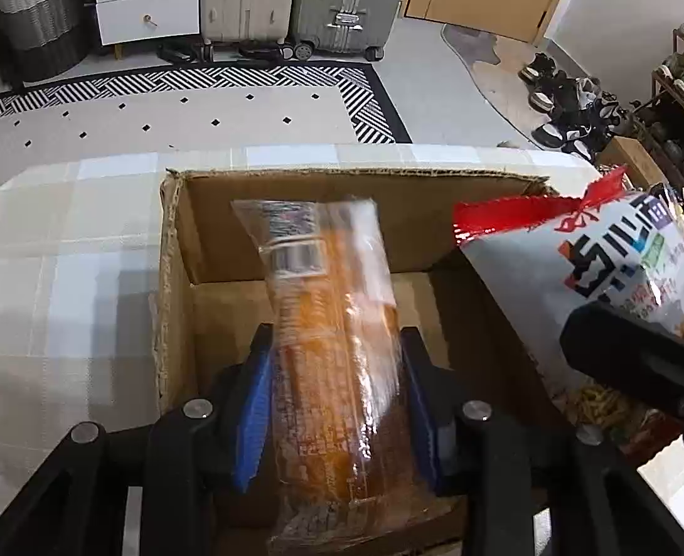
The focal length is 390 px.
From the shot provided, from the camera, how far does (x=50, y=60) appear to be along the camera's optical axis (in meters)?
1.067

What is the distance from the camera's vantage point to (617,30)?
163.2 centimetres

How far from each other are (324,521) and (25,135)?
1.523 meters

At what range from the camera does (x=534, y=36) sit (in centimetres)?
221.7

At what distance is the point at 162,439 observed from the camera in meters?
0.068

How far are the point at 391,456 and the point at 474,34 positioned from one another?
8.466 ft

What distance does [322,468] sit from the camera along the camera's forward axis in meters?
0.097

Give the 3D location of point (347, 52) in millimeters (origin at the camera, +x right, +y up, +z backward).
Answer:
(26, 918, -1386)

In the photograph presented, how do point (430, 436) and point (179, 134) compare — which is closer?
point (430, 436)

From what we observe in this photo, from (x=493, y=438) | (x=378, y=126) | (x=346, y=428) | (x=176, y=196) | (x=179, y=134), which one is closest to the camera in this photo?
(x=493, y=438)

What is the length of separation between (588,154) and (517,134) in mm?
396

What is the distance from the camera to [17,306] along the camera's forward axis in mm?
234

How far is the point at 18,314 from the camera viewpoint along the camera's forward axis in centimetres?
23.1

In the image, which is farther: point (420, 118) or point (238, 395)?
point (420, 118)

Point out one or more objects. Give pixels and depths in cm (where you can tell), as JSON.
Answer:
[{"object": "long clear-wrapped orange snack pack", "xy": [332, 364]}, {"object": "checked tablecloth", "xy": [37, 245], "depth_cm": 26.4}, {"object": "open cardboard box", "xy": [225, 245]}]

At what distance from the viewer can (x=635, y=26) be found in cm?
147.4

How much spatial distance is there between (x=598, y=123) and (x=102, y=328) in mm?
2104

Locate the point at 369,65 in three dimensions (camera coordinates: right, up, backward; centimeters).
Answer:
(11.5, 87.4, -142.1)
